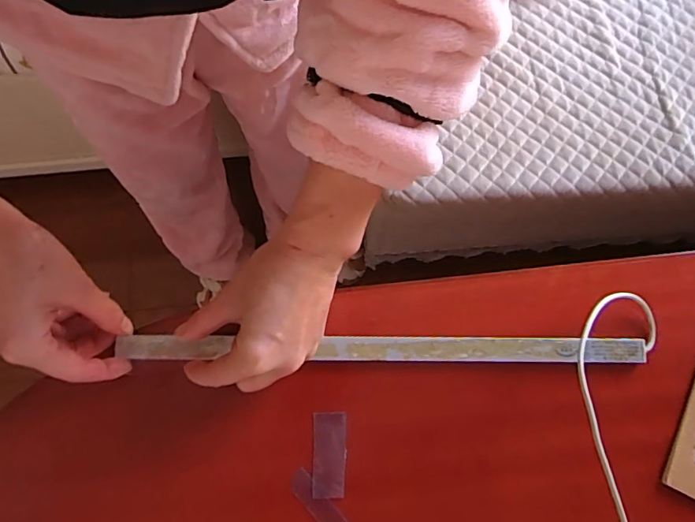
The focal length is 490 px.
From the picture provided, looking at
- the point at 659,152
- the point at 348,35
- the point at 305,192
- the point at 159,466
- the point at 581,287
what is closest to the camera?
the point at 348,35

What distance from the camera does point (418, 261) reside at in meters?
1.061

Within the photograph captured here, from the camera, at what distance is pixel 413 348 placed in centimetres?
35.8

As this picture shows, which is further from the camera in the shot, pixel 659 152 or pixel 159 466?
pixel 659 152

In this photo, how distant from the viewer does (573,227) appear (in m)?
0.881

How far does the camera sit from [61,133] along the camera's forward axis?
3.302 feet

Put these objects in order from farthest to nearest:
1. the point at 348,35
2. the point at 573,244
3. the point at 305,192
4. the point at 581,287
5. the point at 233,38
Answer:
the point at 573,244 > the point at 233,38 > the point at 581,287 > the point at 305,192 > the point at 348,35

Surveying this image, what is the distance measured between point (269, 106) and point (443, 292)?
334 millimetres

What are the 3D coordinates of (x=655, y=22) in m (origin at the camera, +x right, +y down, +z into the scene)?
(0.485, -0.375, 0.767)

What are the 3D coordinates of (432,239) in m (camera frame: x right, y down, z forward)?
(0.154, -0.039, 0.884)

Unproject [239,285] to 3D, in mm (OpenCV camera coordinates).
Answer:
(-68, 16, 307)

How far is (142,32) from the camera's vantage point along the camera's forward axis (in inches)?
16.49

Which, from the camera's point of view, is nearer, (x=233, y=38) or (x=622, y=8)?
(x=233, y=38)

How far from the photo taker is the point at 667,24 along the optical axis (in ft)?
2.509

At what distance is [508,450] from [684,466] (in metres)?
0.122

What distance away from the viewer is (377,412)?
0.356 meters

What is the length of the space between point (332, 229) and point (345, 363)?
0.114 meters

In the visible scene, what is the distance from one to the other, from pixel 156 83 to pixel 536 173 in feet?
1.682

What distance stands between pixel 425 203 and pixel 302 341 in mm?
431

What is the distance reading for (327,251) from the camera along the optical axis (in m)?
0.304

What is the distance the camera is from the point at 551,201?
0.712 meters

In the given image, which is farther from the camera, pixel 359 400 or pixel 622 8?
pixel 622 8

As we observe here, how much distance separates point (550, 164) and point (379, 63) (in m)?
0.550
